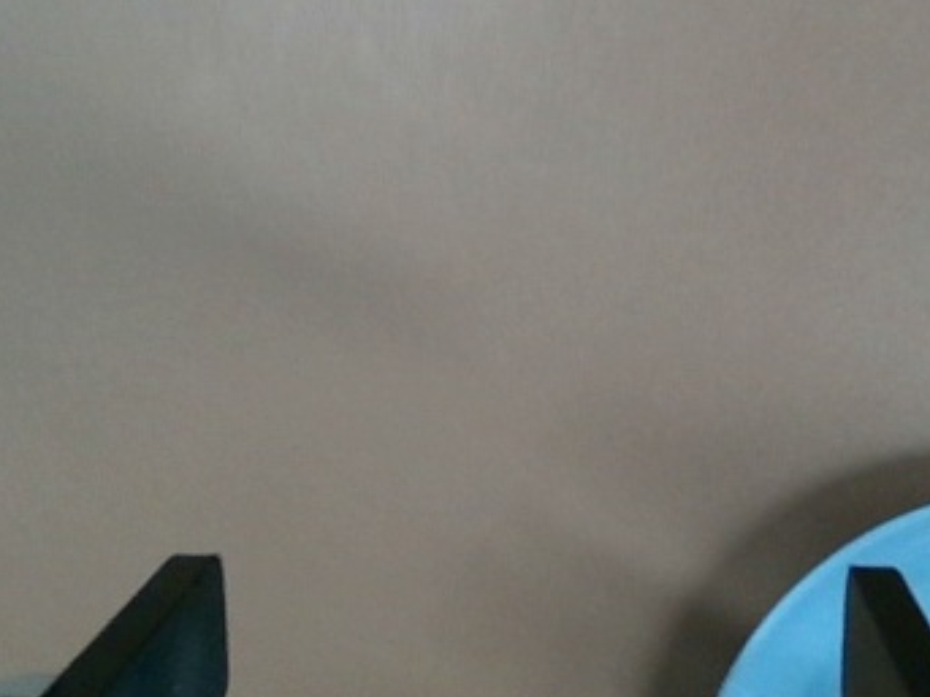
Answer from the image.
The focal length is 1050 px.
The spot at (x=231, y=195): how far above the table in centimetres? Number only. 0.0
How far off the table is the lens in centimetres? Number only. 32.1
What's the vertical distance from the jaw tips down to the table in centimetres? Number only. 15.8
